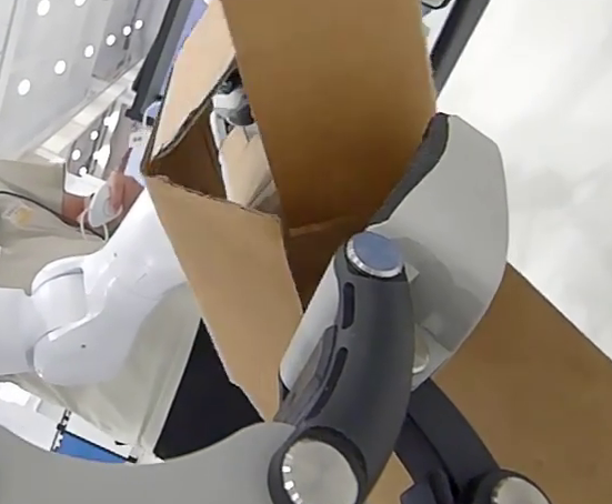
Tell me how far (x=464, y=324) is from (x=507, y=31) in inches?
19.47

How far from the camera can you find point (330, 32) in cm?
12.3

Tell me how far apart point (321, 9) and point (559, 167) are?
32.7cm

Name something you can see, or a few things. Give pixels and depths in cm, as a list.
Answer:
- carton wall (328, 61): 12.7 cm

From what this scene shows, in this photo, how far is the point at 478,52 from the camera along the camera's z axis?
1.822 ft

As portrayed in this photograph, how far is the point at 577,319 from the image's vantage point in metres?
0.360

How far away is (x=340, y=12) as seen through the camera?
0.121 meters

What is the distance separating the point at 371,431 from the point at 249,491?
0.059 ft

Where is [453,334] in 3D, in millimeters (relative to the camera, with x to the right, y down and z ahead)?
(22, 13, 98)

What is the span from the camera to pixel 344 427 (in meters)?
0.076

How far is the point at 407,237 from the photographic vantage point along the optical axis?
0.100 metres

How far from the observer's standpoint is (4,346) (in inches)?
21.50

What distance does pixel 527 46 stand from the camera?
1.570 ft

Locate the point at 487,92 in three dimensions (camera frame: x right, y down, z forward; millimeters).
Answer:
(161, -141, 519)

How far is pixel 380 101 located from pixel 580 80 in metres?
0.328
